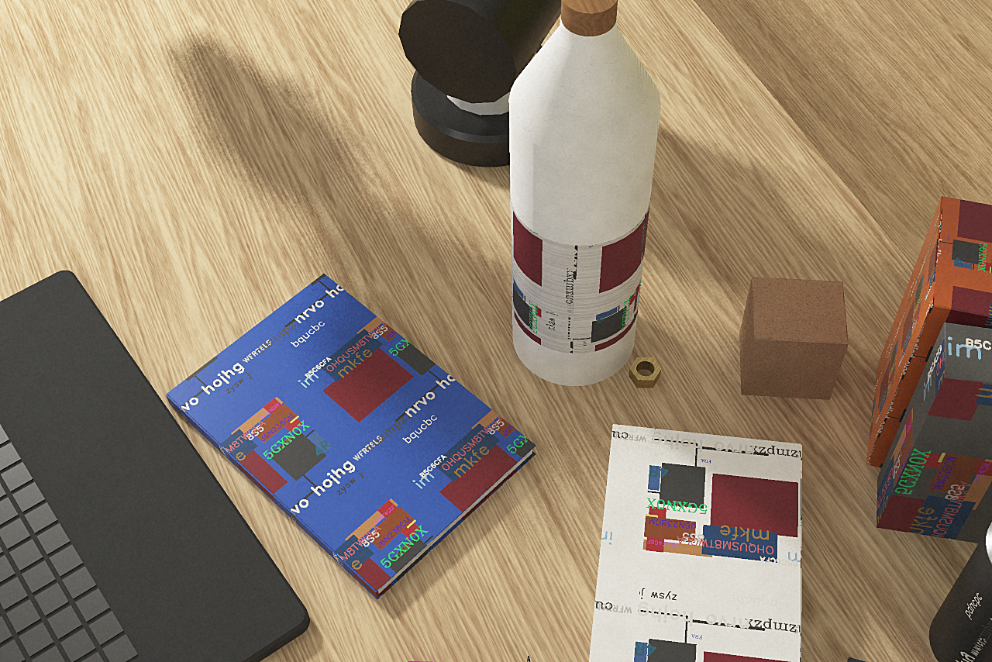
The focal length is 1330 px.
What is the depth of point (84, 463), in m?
0.89
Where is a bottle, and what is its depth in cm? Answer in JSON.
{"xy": [580, 197], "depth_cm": 77.3}
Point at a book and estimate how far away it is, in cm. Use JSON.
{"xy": [352, 432], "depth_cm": 90.2}
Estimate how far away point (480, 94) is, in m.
1.00
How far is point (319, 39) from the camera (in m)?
1.15
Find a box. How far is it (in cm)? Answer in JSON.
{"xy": [930, 304], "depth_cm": 75.1}
